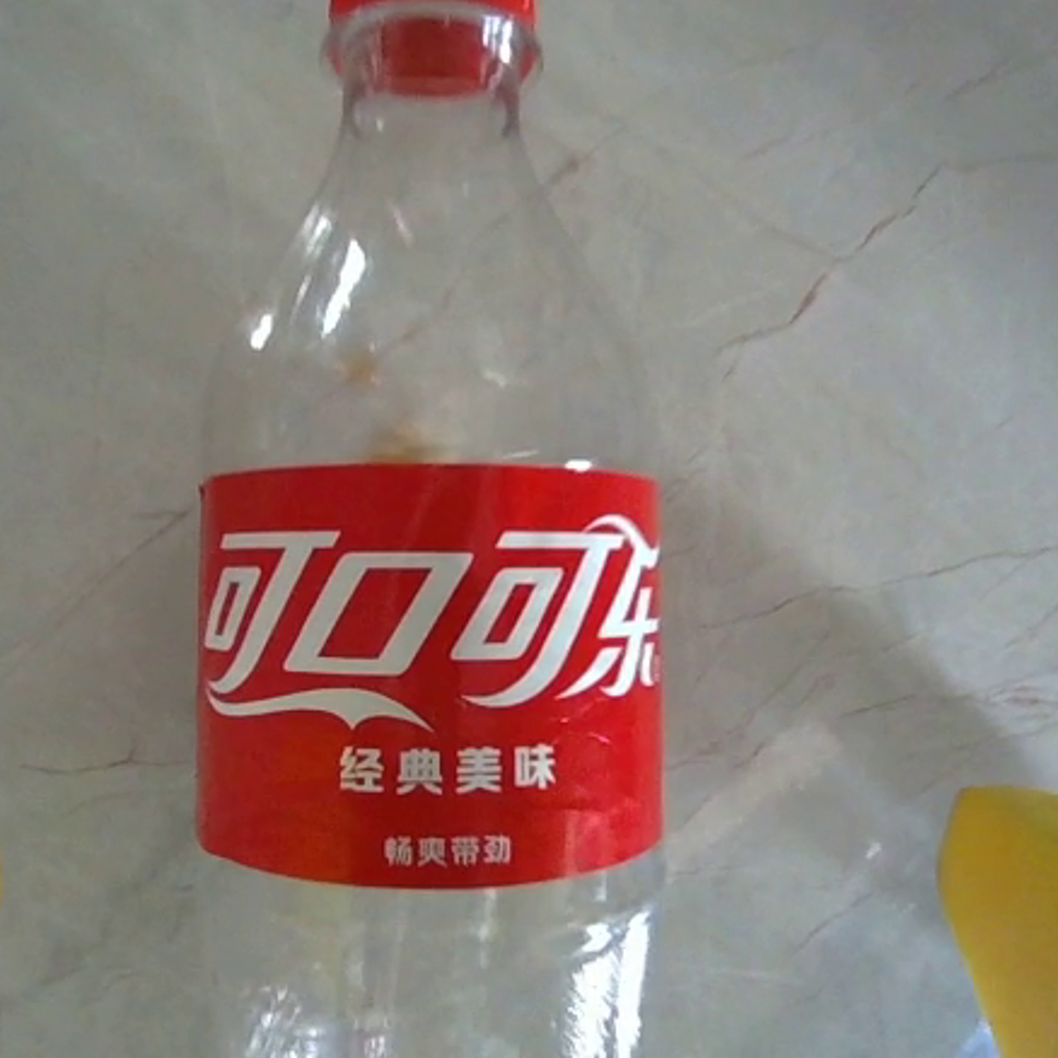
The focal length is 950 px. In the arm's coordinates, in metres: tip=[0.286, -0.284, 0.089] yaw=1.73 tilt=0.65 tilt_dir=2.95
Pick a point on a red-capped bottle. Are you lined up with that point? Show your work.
Red-capped bottle: pixel (431, 670)
Spot straight below the gripper: (450, 827)
Gap right in the image ≈ -0.002 m
Gap up in the image ≈ 0.017 m
Image right, in the arm's axes = (cos(yaw), sin(yaw)) = (cos(1.73), sin(1.73)) = (-0.159, 0.987)
Image up, in the arm's axes = (-sin(yaw), cos(yaw)) = (-0.987, -0.159)
Move = gap right × image right + gap up × image up = -0.002 × (-0.159, 0.987) + 0.017 × (-0.987, -0.159) = (-0.016, -0.005) m
New position = tip + move = (0.286, -0.284) + (-0.016, -0.005) = (0.270, -0.289) m
Length of the move = √((-0.016)² + (-0.005)²) = 0.017 m
Lined up (within 0.02 m)? 0.017 < 0.02, so yes
